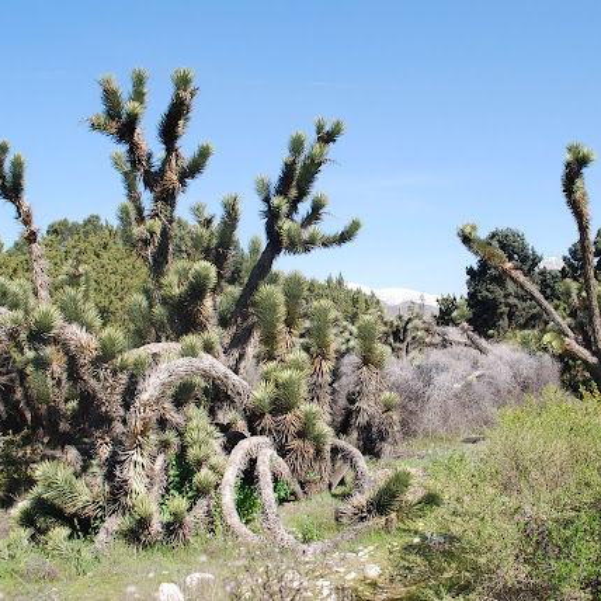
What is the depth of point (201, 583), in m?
5.043
